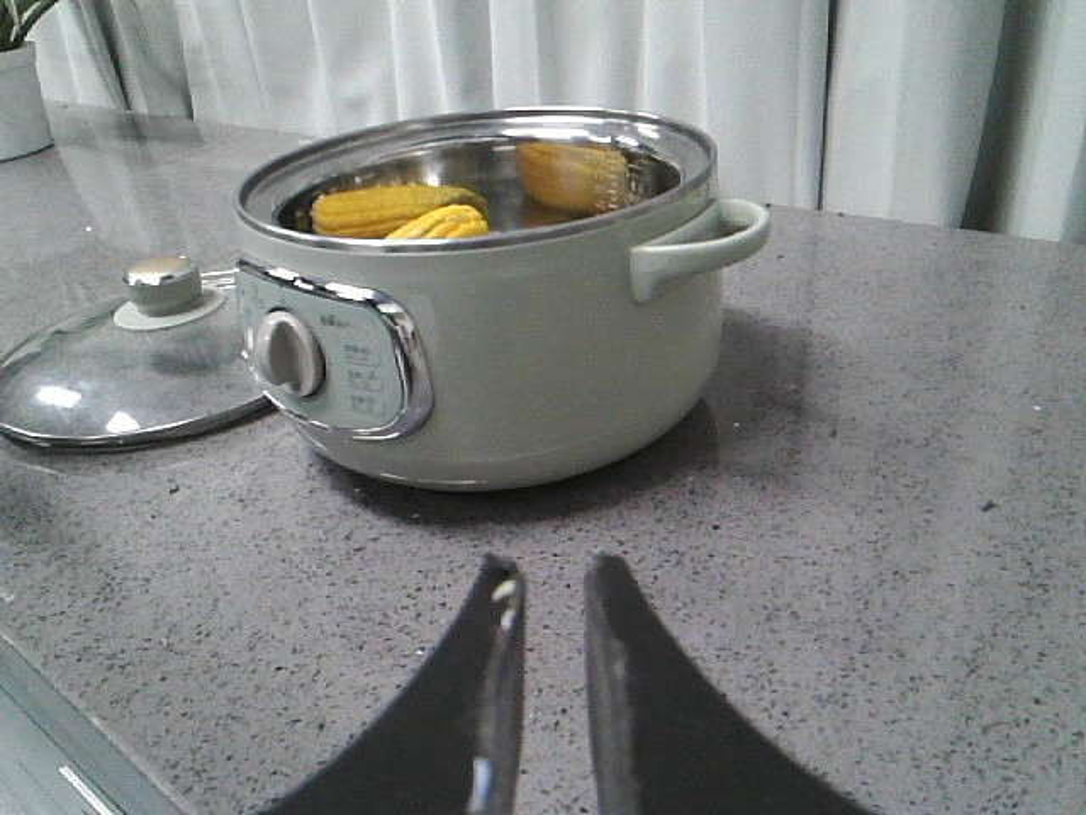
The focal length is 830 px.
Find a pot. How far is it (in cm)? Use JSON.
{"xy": [518, 355], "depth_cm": 34.4}
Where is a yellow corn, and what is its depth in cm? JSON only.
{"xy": [582, 179], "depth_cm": 47.3}
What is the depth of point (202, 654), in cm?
33.0
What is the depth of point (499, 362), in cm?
34.4
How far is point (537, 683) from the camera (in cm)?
30.4
